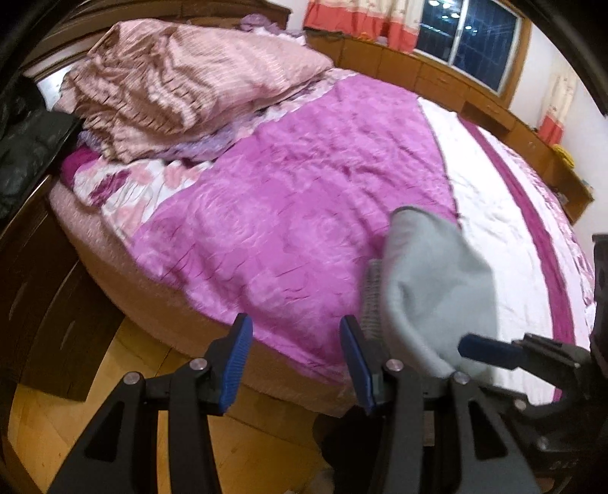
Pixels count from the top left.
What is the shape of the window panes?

Roughly rectangular

For the magenta rose-patterned quilted bedspread at [304, 198] and the pants at [429, 281], which is farther from the camera?

magenta rose-patterned quilted bedspread

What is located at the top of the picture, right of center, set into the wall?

It is a window with a wooden frame.

what depth is the pink checked ruffled duvet at [182, 87] at
Report lengths in cm. Leave out the unit.

28.0

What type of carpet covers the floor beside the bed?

None; the visible floor is bare wood.

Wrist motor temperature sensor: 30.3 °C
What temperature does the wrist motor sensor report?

30.3 °C

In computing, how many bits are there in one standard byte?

Eight bits

